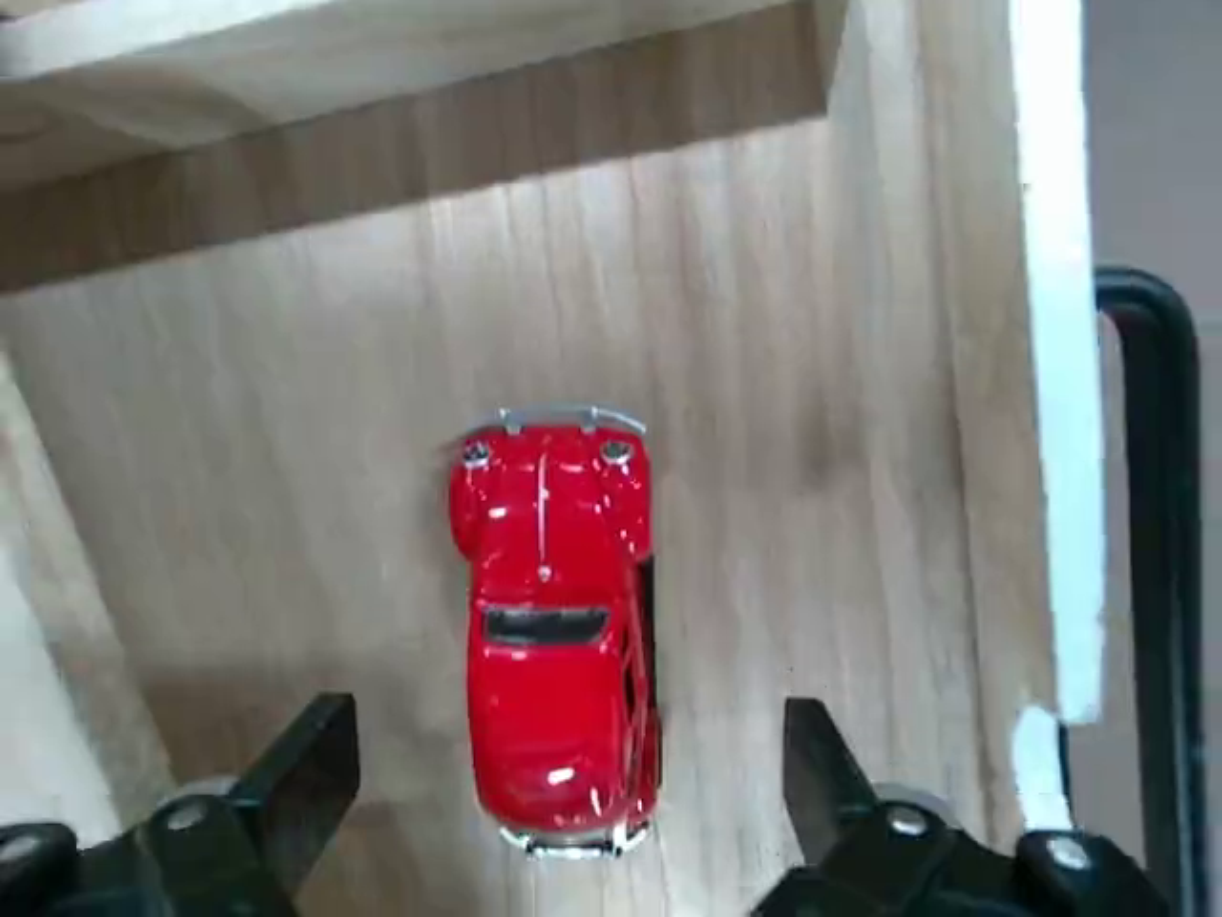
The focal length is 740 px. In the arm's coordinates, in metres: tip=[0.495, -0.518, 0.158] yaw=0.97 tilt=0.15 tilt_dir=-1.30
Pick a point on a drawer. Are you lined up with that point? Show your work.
Drawer: at (764, 381)
Going straight down, the gripper lands at: (575, 709)
Gap right in the image ≈ 0.039 m
Gap up in the image ≈ 0.065 m
Image right, in the arm's axes = (cos(yaw), sin(yaw)) = (cos(0.97), sin(0.97)) = (0.565, 0.825)
Image up, in the arm's axes = (-sin(yaw), cos(yaw)) = (-0.825, 0.565)
Move = gap right × image right + gap up × image up = 0.039 × (0.565, 0.825) + 0.065 × (-0.825, 0.565) = (-0.032, 0.069) m
Target = tip + move = (0.495, -0.518) + (-0.032, 0.069) = (0.463, -0.449) m
Distance to move = √((-0.032)² + 0.069²) = 0.076 m
Lined up (within 0.02 m)? 0.076 ≥ 0.02, so no
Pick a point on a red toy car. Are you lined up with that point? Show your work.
Red toy car: at (552, 642)
Going straight down, the gripper lands at: (575, 709)
Gap right in the image ≈ -0.003 m
Gap up in the image ≈ 0.019 m
Image right, in the arm's axes = (cos(yaw), sin(yaw)) = (cos(0.97), sin(0.97)) = (0.565, 0.825)
Image up, in the arm's axes = (-sin(yaw), cos(yaw)) = (-0.825, 0.565)
Move = gap right × image right + gap up × image up = -0.003 × (0.565, 0.825) + 0.019 × (-0.825, 0.565) = (-0.017, 0.008) m
Target = tip + move = (0.495, -0.518) + (-0.017, 0.008) = (0.478, -0.510) m
Distance to move = √((-0.017)² + 0.008²) = 0.019 m
Lined up (within 0.02 m)? 0.019 < 0.02, so yes
